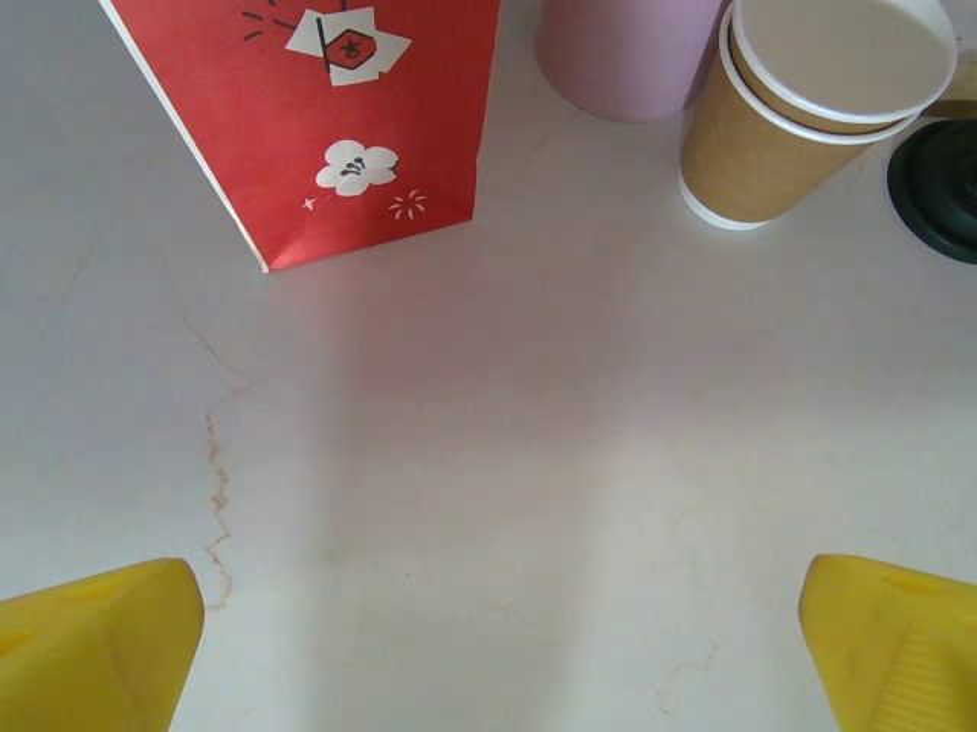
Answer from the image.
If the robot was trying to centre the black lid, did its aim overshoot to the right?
no

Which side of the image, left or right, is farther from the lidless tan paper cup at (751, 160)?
left

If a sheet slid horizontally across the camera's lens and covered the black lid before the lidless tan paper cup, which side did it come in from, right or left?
right

